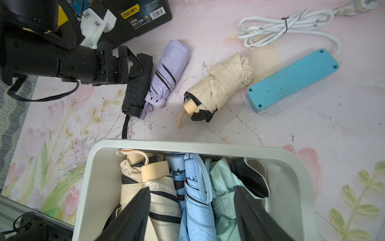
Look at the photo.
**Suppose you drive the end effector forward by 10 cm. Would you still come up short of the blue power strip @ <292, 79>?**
yes

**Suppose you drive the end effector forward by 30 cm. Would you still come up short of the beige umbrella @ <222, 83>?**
no

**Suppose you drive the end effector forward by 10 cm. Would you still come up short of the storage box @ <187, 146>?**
no

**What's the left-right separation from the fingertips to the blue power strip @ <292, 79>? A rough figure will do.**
20 cm to the right.

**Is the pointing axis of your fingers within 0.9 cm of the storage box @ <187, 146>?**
no

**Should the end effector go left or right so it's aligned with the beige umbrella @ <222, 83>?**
That's right.

